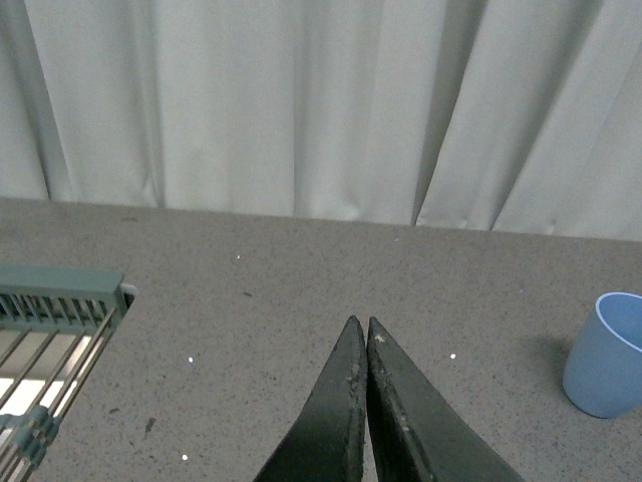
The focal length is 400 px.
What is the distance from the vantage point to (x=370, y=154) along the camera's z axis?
582mm

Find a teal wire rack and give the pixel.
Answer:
[55,330]

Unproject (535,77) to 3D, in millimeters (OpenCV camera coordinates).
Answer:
(279, -221, 517)

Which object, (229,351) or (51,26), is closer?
(229,351)

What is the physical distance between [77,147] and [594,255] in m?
0.77

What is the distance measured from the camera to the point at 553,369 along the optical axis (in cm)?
41.4

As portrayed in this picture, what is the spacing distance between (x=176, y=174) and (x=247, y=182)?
4.30 inches

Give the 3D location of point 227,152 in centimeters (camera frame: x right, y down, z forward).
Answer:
(-13.8, -14.0, 58.9)

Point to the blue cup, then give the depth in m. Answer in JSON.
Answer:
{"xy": [607, 353], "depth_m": 0.338}

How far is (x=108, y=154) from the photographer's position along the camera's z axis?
1.947 ft

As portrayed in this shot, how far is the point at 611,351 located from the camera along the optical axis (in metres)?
0.34

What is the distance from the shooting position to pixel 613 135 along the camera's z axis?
1.834ft

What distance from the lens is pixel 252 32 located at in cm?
48.7

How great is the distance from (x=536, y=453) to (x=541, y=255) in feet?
1.00

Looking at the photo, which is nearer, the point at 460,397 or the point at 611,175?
the point at 460,397

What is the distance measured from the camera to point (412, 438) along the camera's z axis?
6.2 cm

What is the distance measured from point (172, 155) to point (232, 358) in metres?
0.34

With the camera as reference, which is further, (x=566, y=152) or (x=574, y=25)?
(x=566, y=152)

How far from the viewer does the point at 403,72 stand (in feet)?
1.66
